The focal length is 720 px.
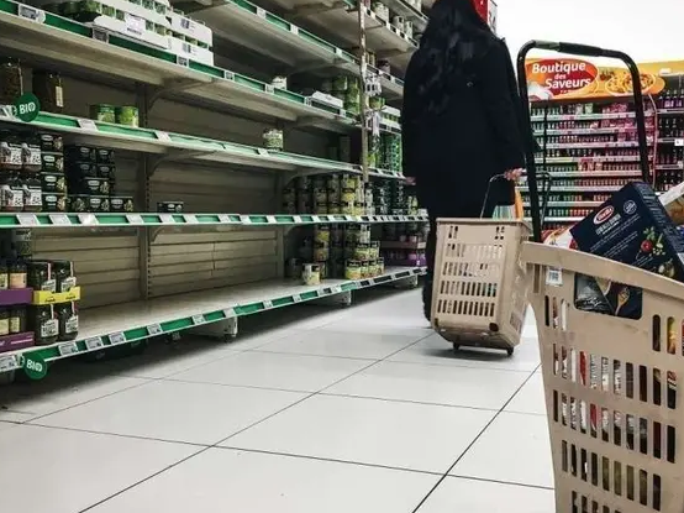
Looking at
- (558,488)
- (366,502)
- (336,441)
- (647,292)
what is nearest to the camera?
(647,292)

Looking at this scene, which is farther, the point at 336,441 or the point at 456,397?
the point at 456,397

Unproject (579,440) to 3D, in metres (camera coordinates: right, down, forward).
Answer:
(0.47, 0.36, 1.40)

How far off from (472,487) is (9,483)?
1.21m

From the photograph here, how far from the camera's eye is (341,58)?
5308 millimetres

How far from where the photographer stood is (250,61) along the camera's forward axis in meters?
5.48

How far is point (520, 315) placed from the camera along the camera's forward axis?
3.69m

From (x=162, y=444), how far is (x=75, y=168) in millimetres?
1398

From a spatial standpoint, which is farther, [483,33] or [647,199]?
[483,33]

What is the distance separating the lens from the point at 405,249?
6.96 m

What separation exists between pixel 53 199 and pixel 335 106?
2.75 metres

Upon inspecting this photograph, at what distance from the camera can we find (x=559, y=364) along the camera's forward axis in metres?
1.43

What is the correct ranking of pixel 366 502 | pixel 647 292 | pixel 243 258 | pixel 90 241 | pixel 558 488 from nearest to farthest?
1. pixel 647 292
2. pixel 558 488
3. pixel 366 502
4. pixel 90 241
5. pixel 243 258

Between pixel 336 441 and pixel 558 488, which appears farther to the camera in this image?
pixel 336 441

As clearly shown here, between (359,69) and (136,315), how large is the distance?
9.68 ft

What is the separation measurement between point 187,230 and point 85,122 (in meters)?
1.87

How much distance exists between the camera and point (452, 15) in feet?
13.6

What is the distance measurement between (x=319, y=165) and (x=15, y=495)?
11.4 feet

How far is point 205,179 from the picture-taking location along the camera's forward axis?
486cm

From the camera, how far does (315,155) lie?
6576 mm

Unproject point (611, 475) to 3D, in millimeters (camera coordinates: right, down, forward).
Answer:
(513, 416, 1343)

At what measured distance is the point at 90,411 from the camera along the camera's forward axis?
2626 millimetres

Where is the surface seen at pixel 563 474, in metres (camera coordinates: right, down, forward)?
(0.46, 0.45, 1.47)
